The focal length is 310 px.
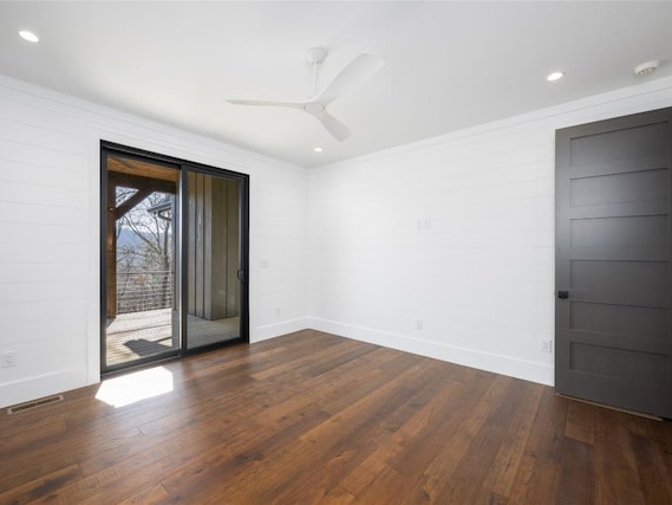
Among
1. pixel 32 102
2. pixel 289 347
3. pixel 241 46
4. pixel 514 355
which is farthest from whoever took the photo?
pixel 289 347

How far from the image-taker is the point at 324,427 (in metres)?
2.40

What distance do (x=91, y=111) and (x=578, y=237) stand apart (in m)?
4.81

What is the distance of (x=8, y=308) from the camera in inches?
99.6

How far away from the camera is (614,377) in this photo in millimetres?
2845

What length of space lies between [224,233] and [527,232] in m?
4.11

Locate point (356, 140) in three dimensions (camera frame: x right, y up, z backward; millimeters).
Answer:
(247, 1453, -4078)

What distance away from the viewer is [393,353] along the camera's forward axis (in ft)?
13.6

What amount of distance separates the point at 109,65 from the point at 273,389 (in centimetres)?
310

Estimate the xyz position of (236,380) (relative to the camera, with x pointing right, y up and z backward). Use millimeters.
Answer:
(-1039, -1324, -3198)

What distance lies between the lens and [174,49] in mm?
2207

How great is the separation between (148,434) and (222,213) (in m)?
3.40

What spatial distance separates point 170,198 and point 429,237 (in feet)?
11.0

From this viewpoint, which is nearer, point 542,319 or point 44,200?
point 44,200

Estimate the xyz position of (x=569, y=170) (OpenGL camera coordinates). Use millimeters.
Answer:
(2171, 760, -3046)

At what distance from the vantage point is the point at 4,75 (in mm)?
2480

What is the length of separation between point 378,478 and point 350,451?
29 cm

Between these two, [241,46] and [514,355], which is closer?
[241,46]

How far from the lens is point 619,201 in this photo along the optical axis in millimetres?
2829

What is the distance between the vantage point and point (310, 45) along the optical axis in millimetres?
2202

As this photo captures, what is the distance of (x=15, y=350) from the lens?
257cm

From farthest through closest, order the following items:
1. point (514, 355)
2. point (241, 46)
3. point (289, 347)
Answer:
point (289, 347)
point (514, 355)
point (241, 46)
